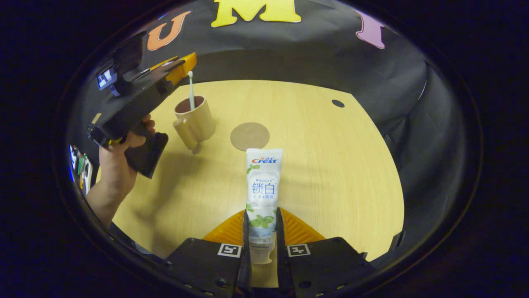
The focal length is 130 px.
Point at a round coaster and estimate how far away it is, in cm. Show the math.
Pixel: (250, 135)
Opposite edges: (230, 140), (268, 132)
Apparent size = √((268 - 230)² + (140 - 132)²) = 39 px
Physical size ≈ 9.2 cm
Distance = focal length × physical size / apparent size = 130 × 9.2 / 39 = 30.7 cm
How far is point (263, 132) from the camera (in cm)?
30.9
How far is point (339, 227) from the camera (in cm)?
18.0
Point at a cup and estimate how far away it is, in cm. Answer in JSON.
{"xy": [193, 124], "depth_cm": 24.6}
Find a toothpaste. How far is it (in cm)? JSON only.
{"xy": [263, 159], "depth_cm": 15.2}
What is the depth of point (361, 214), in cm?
18.9
